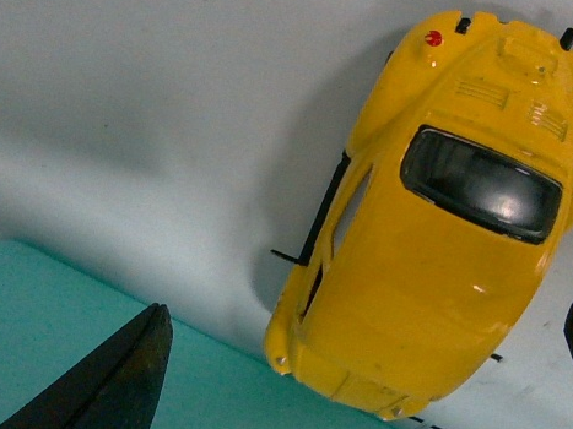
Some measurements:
The toy at pixel (476,159) lies roughly 3.9cm from the fingertips.
